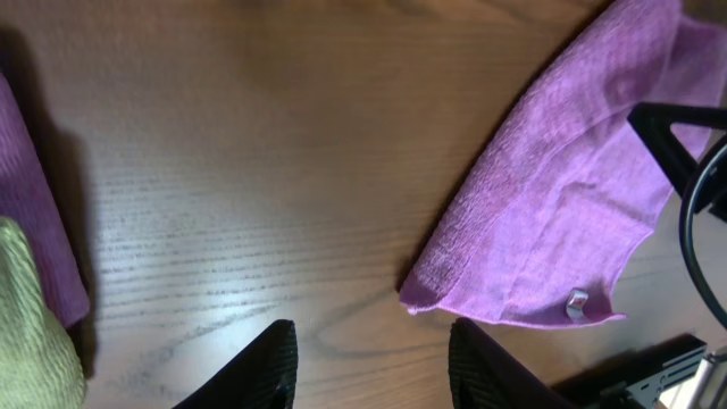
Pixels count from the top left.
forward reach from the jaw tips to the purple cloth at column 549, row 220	21 centimeters
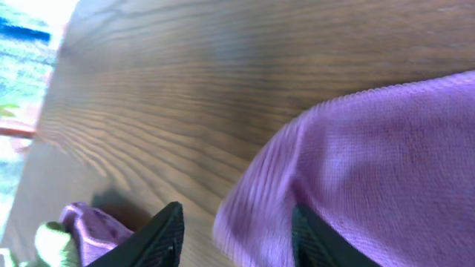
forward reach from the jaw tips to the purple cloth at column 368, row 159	3 centimeters
